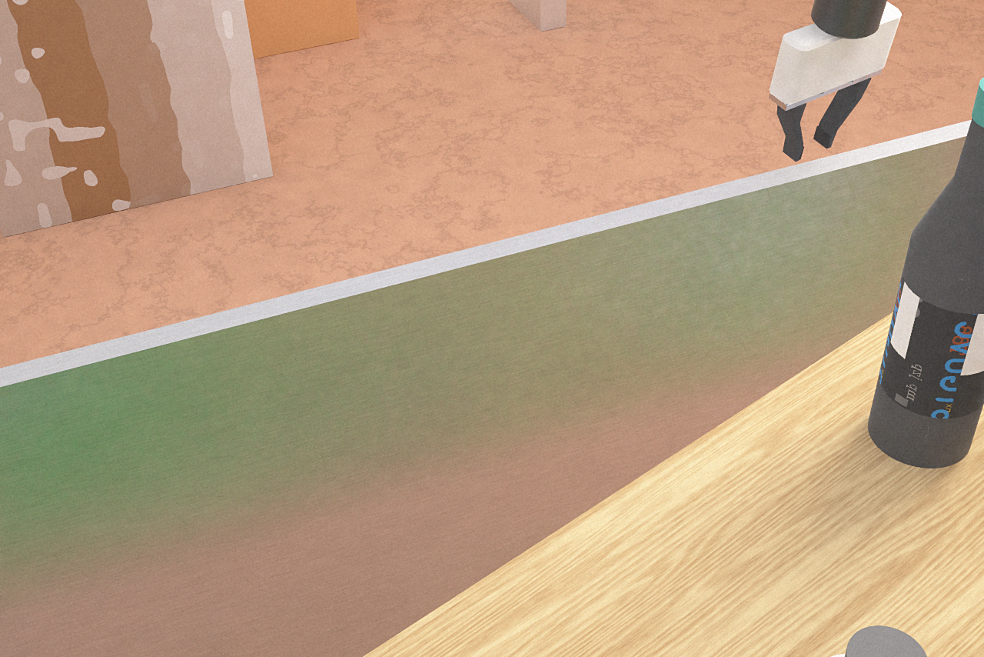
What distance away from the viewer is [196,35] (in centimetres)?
258.3

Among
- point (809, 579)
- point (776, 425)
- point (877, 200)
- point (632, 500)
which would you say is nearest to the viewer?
point (809, 579)

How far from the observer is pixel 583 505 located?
108.1 cm

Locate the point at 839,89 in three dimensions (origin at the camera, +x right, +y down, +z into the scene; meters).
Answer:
(0.291, -0.200, 1.004)

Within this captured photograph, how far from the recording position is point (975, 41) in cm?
331.1

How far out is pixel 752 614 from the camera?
2.045 feet

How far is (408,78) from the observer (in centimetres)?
323.8

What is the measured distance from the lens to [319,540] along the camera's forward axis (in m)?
0.98

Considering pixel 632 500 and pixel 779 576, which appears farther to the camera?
pixel 632 500

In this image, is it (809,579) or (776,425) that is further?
(776,425)

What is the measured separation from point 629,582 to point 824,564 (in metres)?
0.11

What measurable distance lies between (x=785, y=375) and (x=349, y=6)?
2560 millimetres

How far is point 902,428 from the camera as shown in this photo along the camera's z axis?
0.69 meters

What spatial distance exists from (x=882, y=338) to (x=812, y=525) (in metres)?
0.18

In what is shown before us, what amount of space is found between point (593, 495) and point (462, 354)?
0.781ft

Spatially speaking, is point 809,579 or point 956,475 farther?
point 956,475

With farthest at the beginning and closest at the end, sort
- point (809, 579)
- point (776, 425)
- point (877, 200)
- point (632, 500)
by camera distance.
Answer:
point (877, 200), point (776, 425), point (632, 500), point (809, 579)

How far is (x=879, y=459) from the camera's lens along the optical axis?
27.85 inches

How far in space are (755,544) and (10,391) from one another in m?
0.48

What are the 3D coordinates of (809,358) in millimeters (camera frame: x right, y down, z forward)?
(288, 28, 1084)

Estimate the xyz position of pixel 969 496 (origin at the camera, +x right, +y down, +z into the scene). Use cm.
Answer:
(27.3, 9.6, 68.3)

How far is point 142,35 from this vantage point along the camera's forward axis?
2539 millimetres

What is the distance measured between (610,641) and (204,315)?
1955mm
